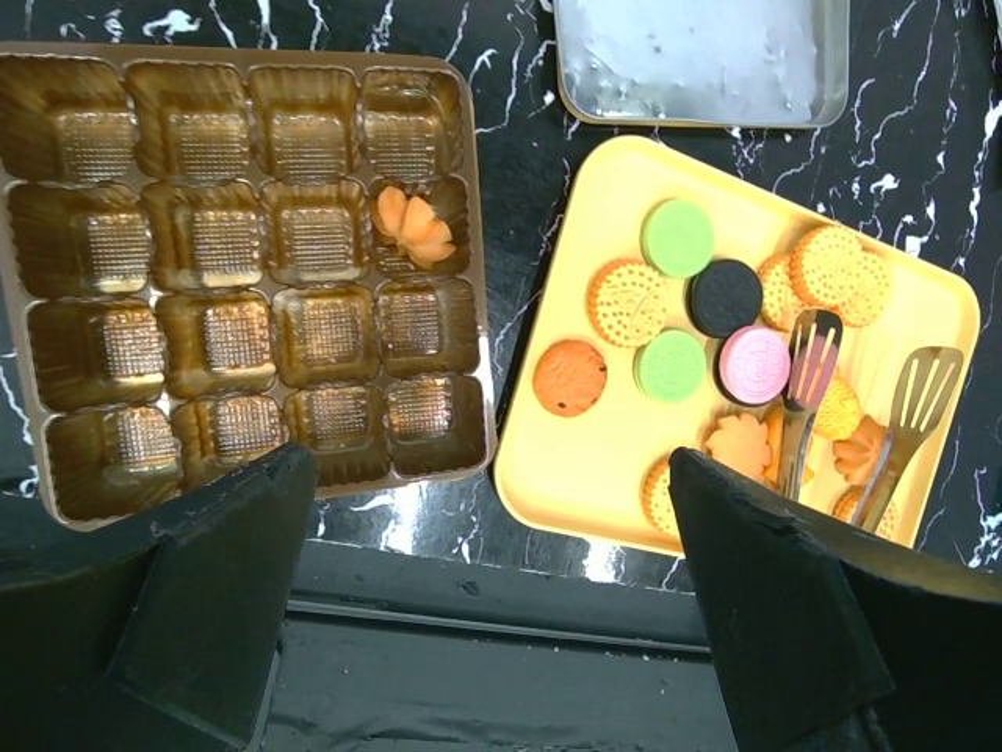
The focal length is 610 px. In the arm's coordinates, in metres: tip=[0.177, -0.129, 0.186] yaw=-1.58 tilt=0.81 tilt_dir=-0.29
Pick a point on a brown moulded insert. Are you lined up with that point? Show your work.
Brown moulded insert: at (96, 351)
Where the gripper would land if lowered vertically: (412, 391)
Gap right in the picture ≈ -0.138 m
Gap up in the picture ≈ 0.019 m
Picture right, in the arm's axes = (cos(yaw), sin(yaw)) = (cos(-1.58), sin(-1.58)) = (-0.009, -1.000)
Picture up, in the arm's axes = (-sin(yaw), cos(yaw)) = (1.000, -0.009)
Move = gap right · picture right + gap up · picture up = -0.138 · (-0.009, -1.000) + 0.019 · (1.000, -0.009) = (0.020, 0.138) m
Goal = tip + move = (0.177, -0.129) + (0.020, 0.138) = (0.197, 0.009) m
Distance to move = √(0.020² + 0.138²) = 0.139 m
Lined up (within 0.02 m)? 0.139 ≥ 0.02, so no
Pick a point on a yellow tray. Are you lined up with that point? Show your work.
Yellow tray: at (569, 473)
Where the gripper would land if lowered vertically: (412, 391)
Gap right in the picture ≈ 0.093 m
Gap up in the picture ≈ -0.053 m
Picture right, in the arm's axes = (cos(yaw), sin(yaw)) = (cos(-1.58), sin(-1.58)) = (-0.009, -1.000)
Picture up, in the arm's axes = (-sin(yaw), cos(yaw)) = (1.000, -0.009)
Move = gap right · picture right + gap up · picture up = 0.093 · (-0.009, -1.000) + (-0.053) · (1.000, -0.009) = (-0.054, -0.093) m
Goal = tip + move = (0.177, -0.129) + (-0.054, -0.093) = (0.123, -0.222) m
Distance to move = √((-0.054)² + (-0.093)²) = 0.108 m
Lined up (within 0.02 m)? 0.108 ≥ 0.02, so no
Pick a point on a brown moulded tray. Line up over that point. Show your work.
Brown moulded tray: at (213, 309)
Where the gripper would land if lowered vertically: (412, 391)
Gap right in the picture ≈ -0.089 m
Gap up in the picture ≈ 0.037 m
Picture right, in the arm's axes = (cos(yaw), sin(yaw)) = (cos(-1.58), sin(-1.58)) = (-0.009, -1.000)
Picture up, in the arm's axes = (-sin(yaw), cos(yaw)) = (1.000, -0.009)
Move = gap right · picture right + gap up · picture up = -0.089 · (-0.009, -1.000) + 0.037 · (1.000, -0.009) = (0.038, 0.089) m
Goal = tip + move = (0.177, -0.129) + (0.038, 0.089) = (0.215, -0.040) m
Distance to move = √(0.038² + 0.089²) = 0.097 m
Lined up before the move (within 0.02 m)? 0.097 ≥ 0.02, so no
